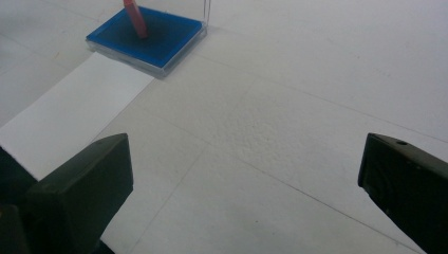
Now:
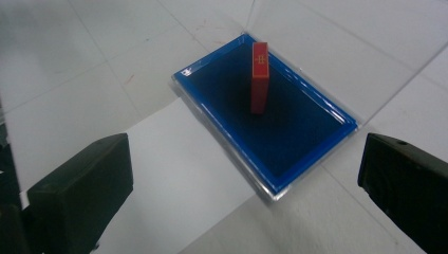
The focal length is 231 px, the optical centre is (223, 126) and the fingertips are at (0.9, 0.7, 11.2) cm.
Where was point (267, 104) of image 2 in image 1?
[148, 30]
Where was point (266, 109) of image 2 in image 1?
[150, 35]
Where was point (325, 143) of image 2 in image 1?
[186, 37]
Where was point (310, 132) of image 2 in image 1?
[177, 36]
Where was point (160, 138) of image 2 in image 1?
[87, 75]
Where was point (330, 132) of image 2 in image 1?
[188, 32]
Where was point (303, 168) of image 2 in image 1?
[176, 51]
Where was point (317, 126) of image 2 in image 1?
[180, 32]
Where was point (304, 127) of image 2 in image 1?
[173, 35]
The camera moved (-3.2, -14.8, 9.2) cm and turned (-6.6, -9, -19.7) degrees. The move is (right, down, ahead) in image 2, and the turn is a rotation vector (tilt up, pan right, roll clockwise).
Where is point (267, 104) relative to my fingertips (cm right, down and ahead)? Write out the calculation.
In image 1: (148, 30)
Lens distortion: small
Without the rotation = (148, 30) rotated by (6.6, 9, 19.7) degrees = (225, -14)
Shift in y = -14 - 104 = -118 px
Pixels from centre = -14 - 126 = -140 px
Depth = (focal length × move down - pixels from centre × move ahead) / shift = (231 × (-14.8) - (-140) × 9.2) / (-118) = (-3418.8 - (-1288)) / (-118) = -2130.8 / (-118) = 18.1 cm
Right of the camera = (x - centre x) × depth / focal length = (267 - 223) × 18.1 / 231 = 3.4 cm
Down from the camera = (y - centre y) × depth / focal length = (104 - 126) × 18.1 / 231 = -1.7 cm
Offset = (right, down, depth) - fingertips = (3.4, -1.7, 18.1) - (0.9, 0.7, 11.2) = (2.5, -2.4, 6.9) cm
Would closing now pinch that exact spot? no
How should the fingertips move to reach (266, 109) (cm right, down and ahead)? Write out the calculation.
In image 1: (150, 35)
Lens distortion: small
Without the rotation = (150, 35) rotated by (6.6, 9, 19.7) degrees = (225, -8)
Shift in y = -8 - 109 = -117 px
Pixels from centre = -8 - 126 = -134 px
Depth = (focal length × move down - pixels from centre × move ahead) / shift = (231 × (-14.8) - (-134) × 9.2) / (-117) = (-3418.8 - (-1232.8)) / (-117) = -2186 / (-117) = 18.7 cm
Right of the camera = (x - centre x) × depth / focal length = (266 - 223) × 18.7 / 231 = 3.5 cm
Down from the camera = (y - centre y) × depth / focal length = (109 - 126) × 18.7 / 231 = -1.4 cm
Offset = (right, down, depth) - fingertips = (3.5, -1.4, 18.7) - (0.9, 0.7, 11.2) = (2.6, -2.1, 7.5) cm
Would closing now pinch that exact spot? no
